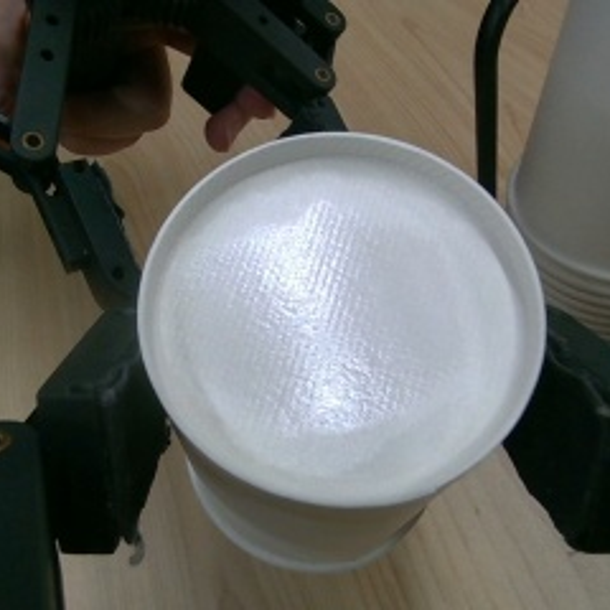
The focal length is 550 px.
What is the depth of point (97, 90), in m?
0.20
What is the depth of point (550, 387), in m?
0.08
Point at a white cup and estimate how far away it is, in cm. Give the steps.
Location: (341, 318)
Opposite edges: (191, 191), (461, 474)
Size in the image = √((461 - 191)² + (474 - 191)²) = 391 px
True size ≈ 5.5 cm
Depth = focal length × true size / size in the image = 550 × 5.5 / 391 = 7.7 cm
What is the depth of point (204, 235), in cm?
8.5
